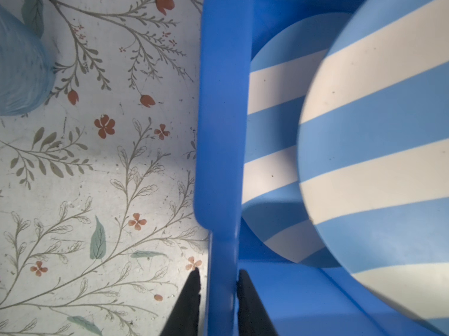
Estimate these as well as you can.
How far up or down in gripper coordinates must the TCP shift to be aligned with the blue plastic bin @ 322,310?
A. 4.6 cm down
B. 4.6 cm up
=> A
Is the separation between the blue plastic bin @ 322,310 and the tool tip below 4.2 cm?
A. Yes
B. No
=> B
